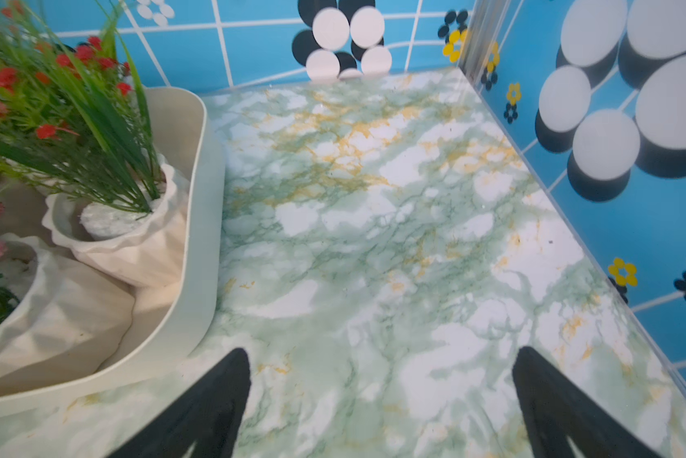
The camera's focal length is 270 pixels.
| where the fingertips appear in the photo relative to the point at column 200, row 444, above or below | above |
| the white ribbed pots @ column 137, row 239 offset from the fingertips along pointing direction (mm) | 104 |
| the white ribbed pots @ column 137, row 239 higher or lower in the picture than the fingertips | higher |
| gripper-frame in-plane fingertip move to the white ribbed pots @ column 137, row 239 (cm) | 17 left, then 2 down |
